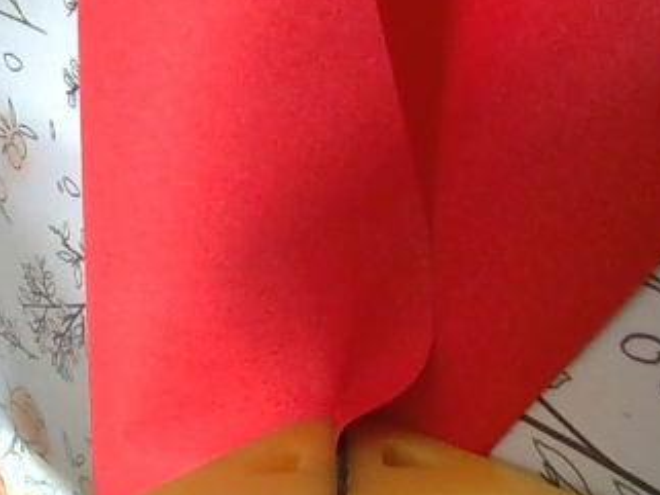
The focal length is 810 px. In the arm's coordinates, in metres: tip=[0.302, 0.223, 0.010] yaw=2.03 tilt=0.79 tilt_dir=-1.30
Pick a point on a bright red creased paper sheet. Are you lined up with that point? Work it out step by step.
Bright red creased paper sheet: pixel (453, 9)
Going straight down, the gripper lands at: (354, 449)
Gap right in the picture ≈ 0.015 m
Gap up in the picture ≈ 0.053 m
Picture right, in the arm's axes = (cos(yaw), sin(yaw)) = (cos(2.03), sin(2.03)) = (-0.443, 0.896)
Picture up, in the arm's axes = (-sin(yaw), cos(yaw)) = (-0.896, -0.443)
Move = gap right * picture right + gap up * picture up = 0.015 * (-0.443, 0.896) + 0.053 * (-0.896, -0.443) = (-0.054, -0.010) m
Goal = tip + move = (0.302, 0.223) + (-0.054, -0.010) = (0.248, 0.213) m
Distance to move = sqrt((-0.054)^2 + (-0.010)^2) = 0.055 m
Lined up (within 0.02 m)? 0.055 >= 0.02, so no
